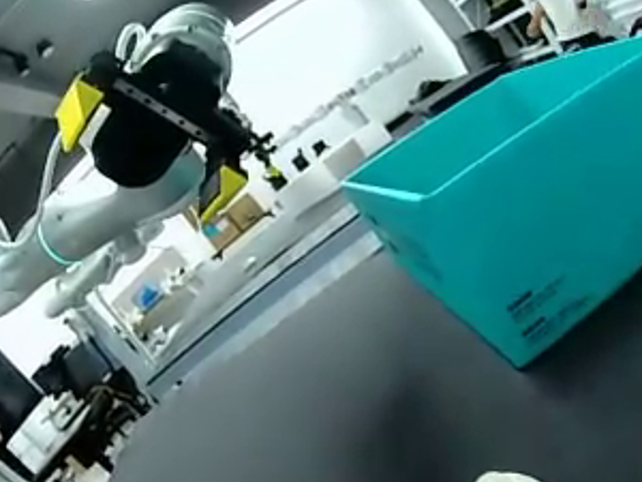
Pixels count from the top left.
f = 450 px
> How far is the surface at (431,138) from me, looking through this camera? Reply in plain English.
Around 608 mm.
> Tell me how far into the scene the surface at (127,95) sits, measured from the camera. Reply in plain English.
The camera is 287 mm from the surface at (127,95).
> How far is the surface at (467,50) from me, looking through this camera? Reply in plain English.
About 4092 mm from the camera.
